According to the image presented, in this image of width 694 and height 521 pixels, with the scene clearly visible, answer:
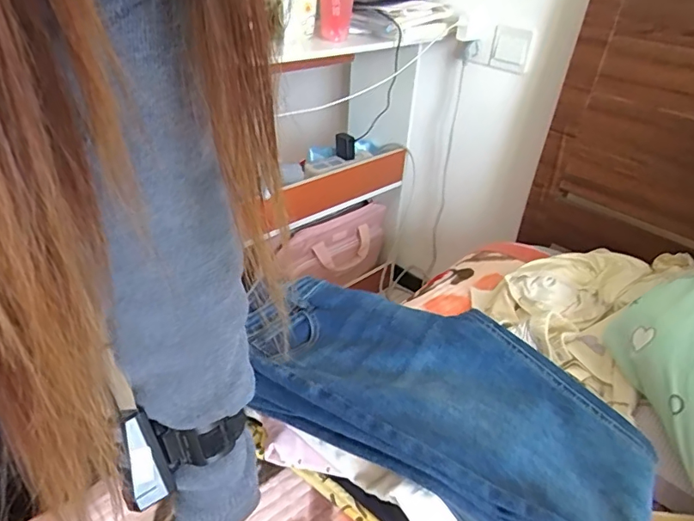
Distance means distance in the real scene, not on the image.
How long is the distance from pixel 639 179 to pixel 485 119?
35.0cm

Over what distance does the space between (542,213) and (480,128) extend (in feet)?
0.798

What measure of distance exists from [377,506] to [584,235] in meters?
0.756

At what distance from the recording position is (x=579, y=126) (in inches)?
37.02

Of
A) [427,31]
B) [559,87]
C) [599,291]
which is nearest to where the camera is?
[599,291]

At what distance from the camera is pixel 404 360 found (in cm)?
57.2

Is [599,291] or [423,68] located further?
[423,68]

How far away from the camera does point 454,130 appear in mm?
1193

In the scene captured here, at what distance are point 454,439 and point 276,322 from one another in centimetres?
27.8

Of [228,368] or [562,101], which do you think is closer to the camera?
[228,368]

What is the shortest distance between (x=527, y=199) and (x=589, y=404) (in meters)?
0.629

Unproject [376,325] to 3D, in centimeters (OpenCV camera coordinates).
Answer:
(3.6, 8.0, 61.4)

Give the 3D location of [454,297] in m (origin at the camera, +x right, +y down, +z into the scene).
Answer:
(0.180, 0.063, 0.838)

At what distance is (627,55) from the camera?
0.873 metres

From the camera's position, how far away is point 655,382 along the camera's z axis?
1.923 feet

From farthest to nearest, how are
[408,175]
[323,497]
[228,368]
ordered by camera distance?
[408,175]
[323,497]
[228,368]

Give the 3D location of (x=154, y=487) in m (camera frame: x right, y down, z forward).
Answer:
(-0.143, 0.168, 0.372)

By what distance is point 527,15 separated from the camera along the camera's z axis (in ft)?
3.212

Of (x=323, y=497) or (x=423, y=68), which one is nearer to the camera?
(x=323, y=497)

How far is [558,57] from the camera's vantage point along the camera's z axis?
0.936 m

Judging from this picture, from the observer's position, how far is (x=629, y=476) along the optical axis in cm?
46.6

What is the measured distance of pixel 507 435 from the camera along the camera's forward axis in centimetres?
48.4

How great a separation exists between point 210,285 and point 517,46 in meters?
0.917
